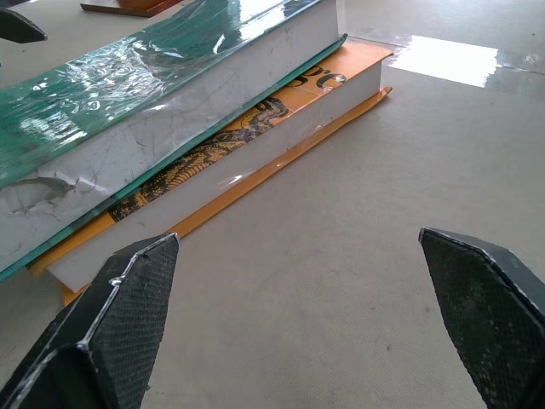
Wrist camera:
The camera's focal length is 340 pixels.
### Distance from camera to the spot at pixel x=60, y=279: does it exceed 0.07 meters? Return JSON.
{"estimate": true}

### At which pixel can you see the yellow-orange book, and how far away, in m? Return JSON.
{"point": [281, 129], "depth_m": 0.19}

### How far from the camera would you say the spot at pixel x=539, y=222 is, in m? A rough figure will do. Return JSON.
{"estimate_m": 0.14}

